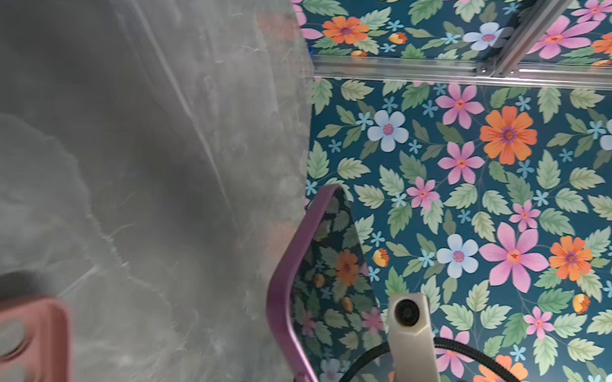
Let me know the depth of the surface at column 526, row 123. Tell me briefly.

Seen from the camera, the surface at column 526, row 123 lies at a depth of 658mm.

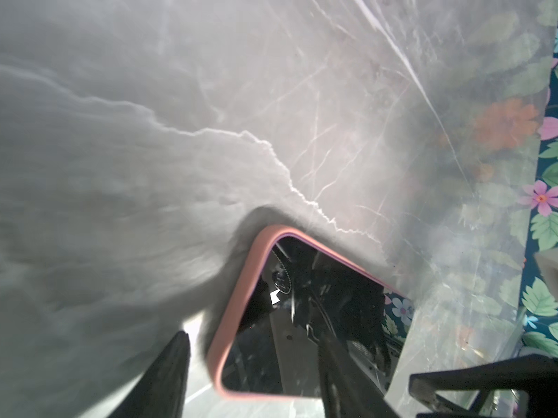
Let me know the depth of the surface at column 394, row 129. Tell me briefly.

Seen from the camera, the surface at column 394, row 129 lies at a depth of 168mm.

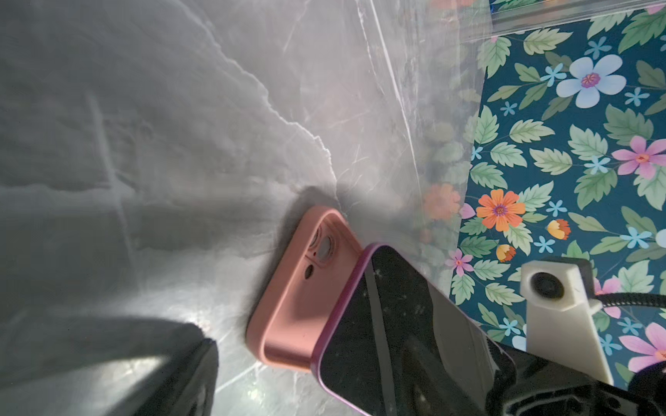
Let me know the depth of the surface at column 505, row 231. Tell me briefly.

Seen from the camera, the surface at column 505, row 231 lies at a depth of 604mm.

